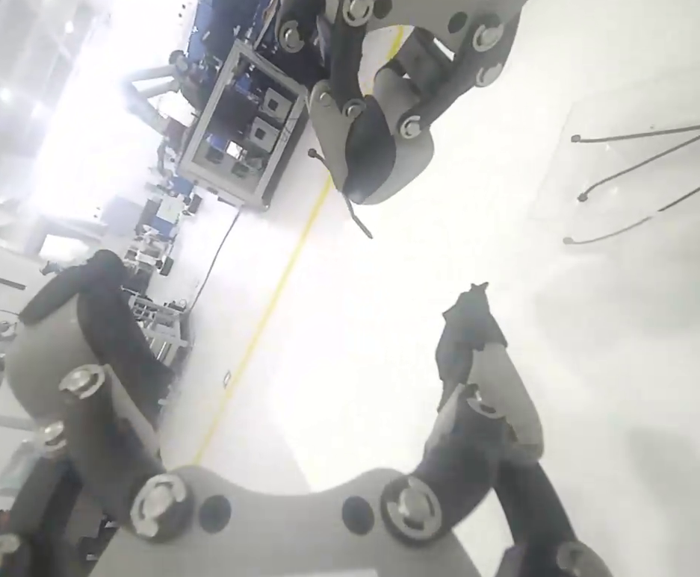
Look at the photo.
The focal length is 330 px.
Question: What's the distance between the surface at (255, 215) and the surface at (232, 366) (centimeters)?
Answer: approx. 174.4 centimeters

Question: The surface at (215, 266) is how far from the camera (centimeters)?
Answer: approx. 413.1 centimeters

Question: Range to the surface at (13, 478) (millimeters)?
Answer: approx. 2714 millimeters

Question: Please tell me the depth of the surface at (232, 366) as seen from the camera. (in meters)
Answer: approx. 2.484 meters

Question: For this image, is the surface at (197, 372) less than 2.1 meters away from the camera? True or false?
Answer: false

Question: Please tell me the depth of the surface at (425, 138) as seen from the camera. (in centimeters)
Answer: approx. 14.4 centimeters

